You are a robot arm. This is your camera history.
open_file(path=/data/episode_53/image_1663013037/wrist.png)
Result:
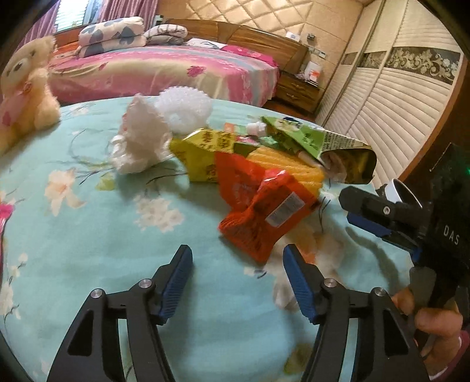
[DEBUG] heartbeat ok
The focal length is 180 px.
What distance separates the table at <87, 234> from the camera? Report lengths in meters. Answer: approx. 0.106 m
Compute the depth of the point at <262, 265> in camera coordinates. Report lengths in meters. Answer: approx. 0.137 m
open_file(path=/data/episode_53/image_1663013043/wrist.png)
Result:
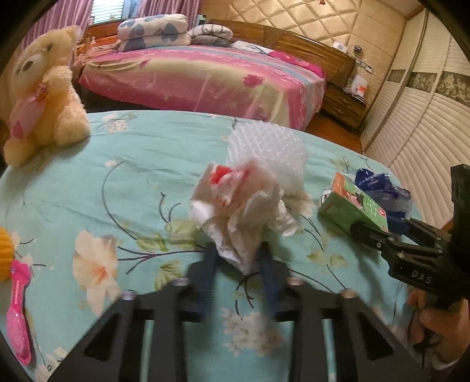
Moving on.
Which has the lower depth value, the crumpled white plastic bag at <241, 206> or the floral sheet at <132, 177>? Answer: the crumpled white plastic bag
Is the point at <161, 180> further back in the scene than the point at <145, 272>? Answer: yep
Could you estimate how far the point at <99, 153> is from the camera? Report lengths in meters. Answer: approx. 0.160 m
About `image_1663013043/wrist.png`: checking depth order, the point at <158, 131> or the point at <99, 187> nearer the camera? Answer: the point at <99, 187>
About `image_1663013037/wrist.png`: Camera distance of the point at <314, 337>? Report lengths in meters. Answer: approx. 0.104 m
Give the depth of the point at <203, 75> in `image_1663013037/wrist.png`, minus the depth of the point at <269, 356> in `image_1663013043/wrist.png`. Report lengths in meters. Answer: 0.425 m
